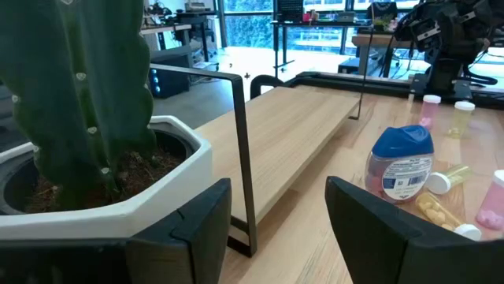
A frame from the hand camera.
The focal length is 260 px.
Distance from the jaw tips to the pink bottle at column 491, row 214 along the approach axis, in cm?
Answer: 13.7 cm.
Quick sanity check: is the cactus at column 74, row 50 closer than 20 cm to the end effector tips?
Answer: Yes.
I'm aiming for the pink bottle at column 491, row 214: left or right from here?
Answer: Right.
